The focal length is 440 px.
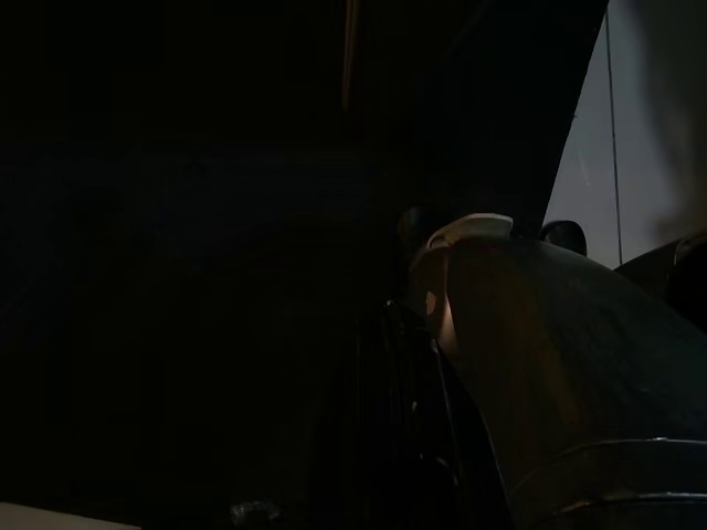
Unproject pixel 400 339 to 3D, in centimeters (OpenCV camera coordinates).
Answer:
(1.0, 1.6, 9.4)

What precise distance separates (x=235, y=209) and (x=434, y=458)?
0.52 m

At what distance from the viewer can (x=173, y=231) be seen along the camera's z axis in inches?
21.84

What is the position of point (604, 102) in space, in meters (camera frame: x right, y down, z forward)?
(0.340, -0.221, 0.593)

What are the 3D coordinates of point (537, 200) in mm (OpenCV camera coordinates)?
(250, -88, 601)

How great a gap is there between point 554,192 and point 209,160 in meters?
0.46

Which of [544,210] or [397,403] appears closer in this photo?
[397,403]

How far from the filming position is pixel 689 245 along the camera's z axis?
0.979 feet

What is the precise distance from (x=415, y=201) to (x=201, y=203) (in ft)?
0.89

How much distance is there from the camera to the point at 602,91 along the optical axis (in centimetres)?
59.2

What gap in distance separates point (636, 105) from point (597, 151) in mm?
82

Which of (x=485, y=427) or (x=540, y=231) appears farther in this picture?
(x=540, y=231)

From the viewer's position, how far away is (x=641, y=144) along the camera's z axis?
601 millimetres

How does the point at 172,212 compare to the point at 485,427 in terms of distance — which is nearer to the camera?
the point at 485,427

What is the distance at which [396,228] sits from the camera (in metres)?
0.54

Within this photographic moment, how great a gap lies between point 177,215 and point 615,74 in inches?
23.86

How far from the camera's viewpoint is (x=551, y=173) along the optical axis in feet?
1.96

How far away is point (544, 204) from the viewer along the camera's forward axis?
0.60 m

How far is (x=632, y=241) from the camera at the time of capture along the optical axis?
61.5 cm

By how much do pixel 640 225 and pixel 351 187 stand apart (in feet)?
1.33

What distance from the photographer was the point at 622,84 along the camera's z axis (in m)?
0.59
